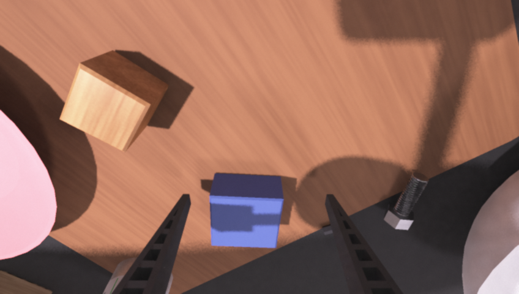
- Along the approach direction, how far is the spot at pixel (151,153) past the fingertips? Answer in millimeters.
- around 16 mm
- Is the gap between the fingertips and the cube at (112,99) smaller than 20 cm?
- yes
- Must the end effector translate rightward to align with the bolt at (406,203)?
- yes
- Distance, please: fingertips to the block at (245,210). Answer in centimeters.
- around 1.0 cm
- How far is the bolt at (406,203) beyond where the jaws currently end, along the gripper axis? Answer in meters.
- around 0.006 m
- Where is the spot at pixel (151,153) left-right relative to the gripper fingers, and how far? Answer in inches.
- left 2.6 in
